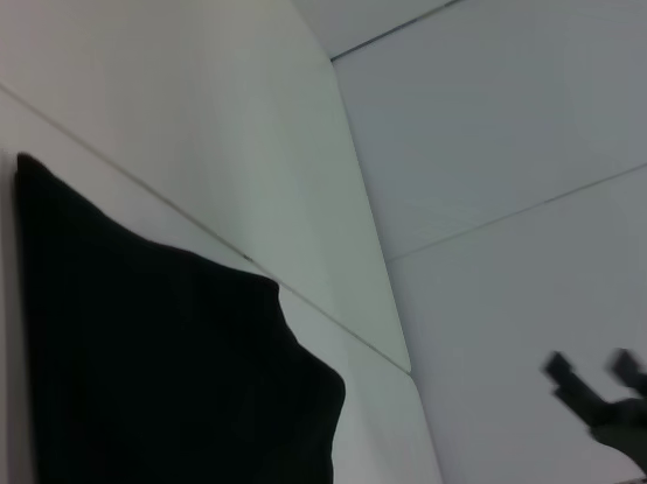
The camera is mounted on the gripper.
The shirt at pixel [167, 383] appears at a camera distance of 40 cm.
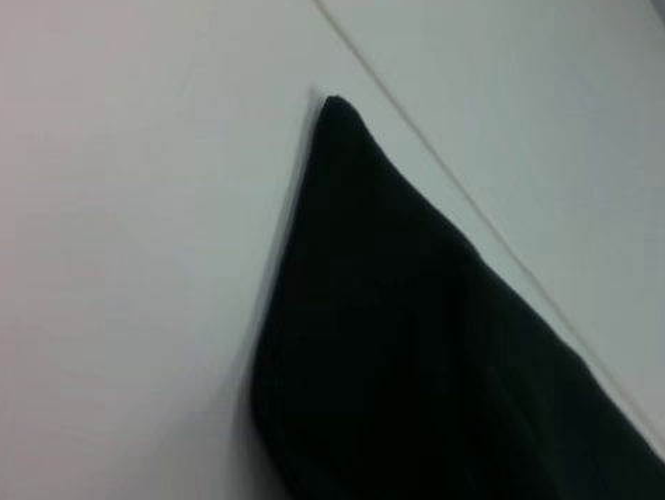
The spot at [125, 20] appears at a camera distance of 22 cm.
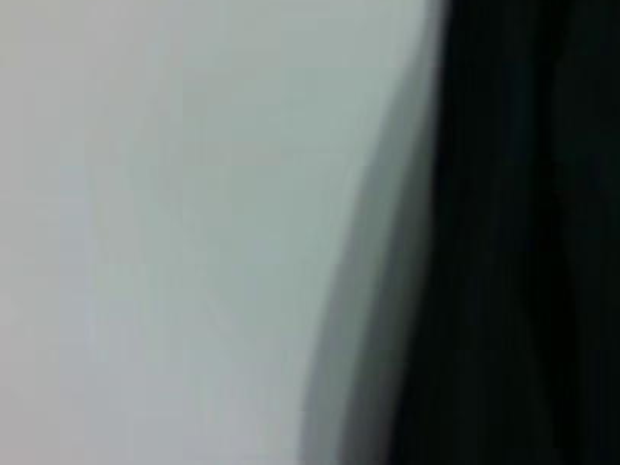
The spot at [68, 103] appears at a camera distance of 18 cm.
